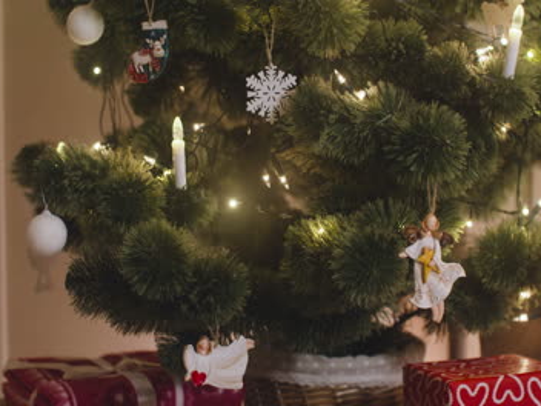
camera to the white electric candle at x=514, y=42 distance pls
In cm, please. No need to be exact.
About 154cm.
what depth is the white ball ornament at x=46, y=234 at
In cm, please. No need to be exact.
The depth is 156cm.
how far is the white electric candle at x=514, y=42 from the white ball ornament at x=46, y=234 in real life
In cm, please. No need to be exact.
Looks like 68cm.
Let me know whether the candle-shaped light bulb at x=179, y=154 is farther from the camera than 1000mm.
yes
